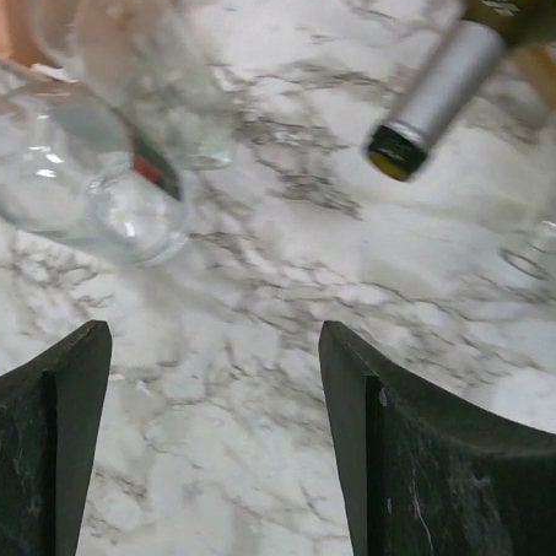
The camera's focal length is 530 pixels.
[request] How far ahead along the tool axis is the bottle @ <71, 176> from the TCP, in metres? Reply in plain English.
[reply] In the pointing direction, the distance still to close between the jaws and the bottle @ <71, 176> is 0.146 metres.
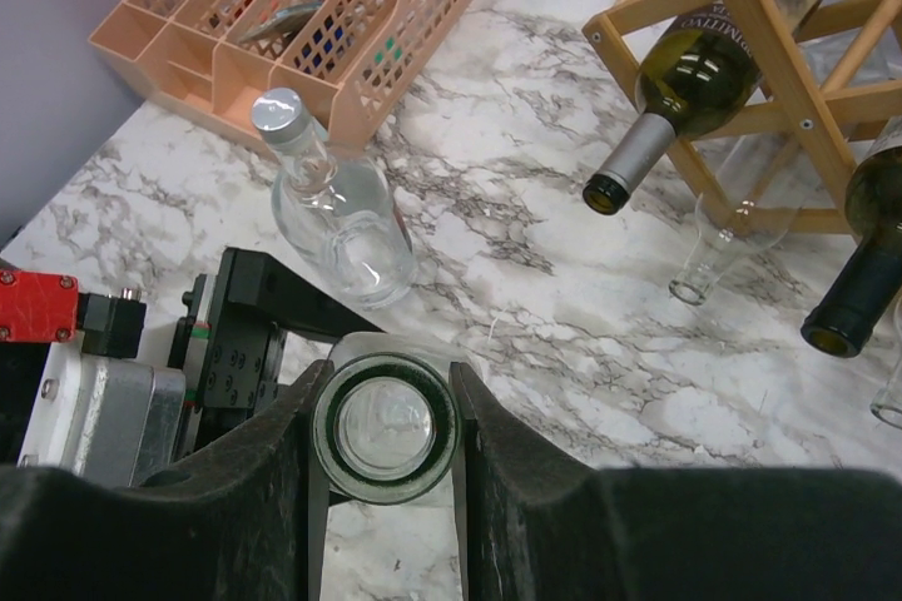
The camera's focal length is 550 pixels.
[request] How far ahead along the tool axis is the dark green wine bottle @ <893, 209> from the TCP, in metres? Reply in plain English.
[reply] In the pointing direction, the distance still to close between the jaws and the dark green wine bottle @ <893, 209> is 0.157 metres.
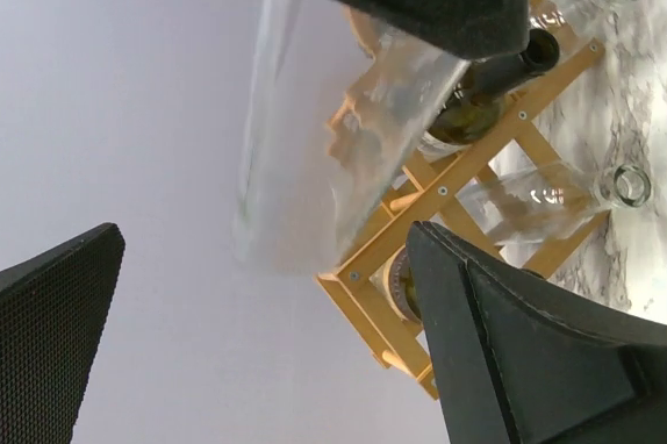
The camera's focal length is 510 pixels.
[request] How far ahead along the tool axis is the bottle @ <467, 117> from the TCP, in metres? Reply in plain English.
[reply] In the pointing direction, the distance still to close between the jaws and the bottle @ <467, 117> is 0.207 metres.
